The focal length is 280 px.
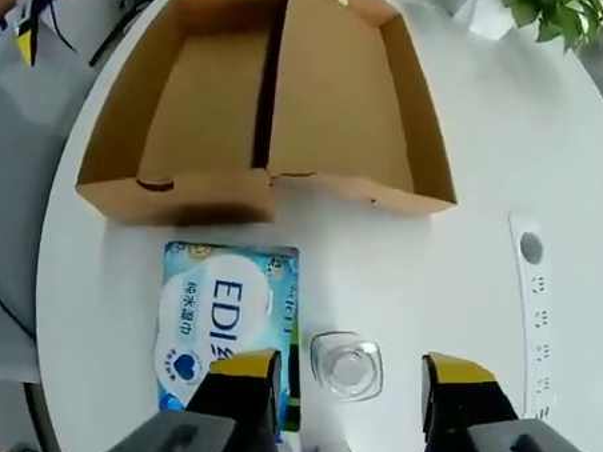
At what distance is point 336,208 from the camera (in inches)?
10.06

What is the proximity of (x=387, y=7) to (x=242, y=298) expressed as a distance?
396 millimetres

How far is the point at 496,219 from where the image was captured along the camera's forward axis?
259 mm

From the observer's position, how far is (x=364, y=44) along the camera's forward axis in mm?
286

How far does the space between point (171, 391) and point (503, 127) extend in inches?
18.34

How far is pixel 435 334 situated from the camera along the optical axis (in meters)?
0.223

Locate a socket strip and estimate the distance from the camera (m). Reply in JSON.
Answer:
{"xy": [530, 267], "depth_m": 0.243}

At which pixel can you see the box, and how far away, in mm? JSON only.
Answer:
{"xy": [199, 100], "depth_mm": 285}

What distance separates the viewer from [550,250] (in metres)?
0.250

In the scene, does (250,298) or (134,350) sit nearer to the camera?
(250,298)

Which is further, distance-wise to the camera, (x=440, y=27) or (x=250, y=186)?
(x=440, y=27)

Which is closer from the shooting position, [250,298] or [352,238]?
[250,298]

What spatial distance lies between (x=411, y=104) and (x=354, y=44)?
98 mm

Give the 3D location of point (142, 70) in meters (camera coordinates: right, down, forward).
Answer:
(-0.175, -0.157, 0.227)

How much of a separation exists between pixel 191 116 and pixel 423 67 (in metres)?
0.311

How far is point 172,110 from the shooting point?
28.0 centimetres

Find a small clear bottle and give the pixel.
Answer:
(346, 364)

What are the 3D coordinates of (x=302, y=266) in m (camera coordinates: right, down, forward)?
(0.000, 0.034, 0.239)

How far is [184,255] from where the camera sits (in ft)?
0.595

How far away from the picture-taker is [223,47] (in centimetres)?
31.4
